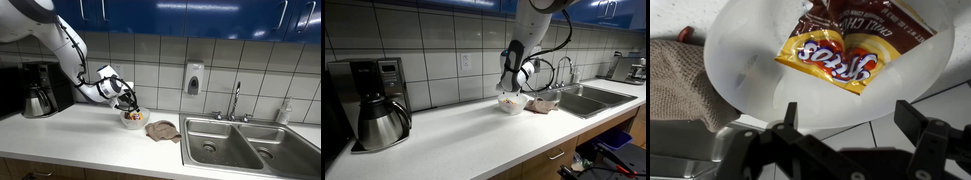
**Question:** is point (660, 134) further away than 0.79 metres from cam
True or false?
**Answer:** False.

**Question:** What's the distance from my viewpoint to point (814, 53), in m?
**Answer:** 0.156 metres.

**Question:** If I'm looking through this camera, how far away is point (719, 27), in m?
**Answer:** 0.129 metres.

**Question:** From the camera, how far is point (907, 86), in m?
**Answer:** 0.192 metres.

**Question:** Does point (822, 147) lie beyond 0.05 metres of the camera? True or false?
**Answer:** True.

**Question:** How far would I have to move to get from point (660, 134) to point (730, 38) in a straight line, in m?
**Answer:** 0.548 metres.

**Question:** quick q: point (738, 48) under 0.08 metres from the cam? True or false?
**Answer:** False.

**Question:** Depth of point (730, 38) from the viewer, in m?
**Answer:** 0.147 metres.

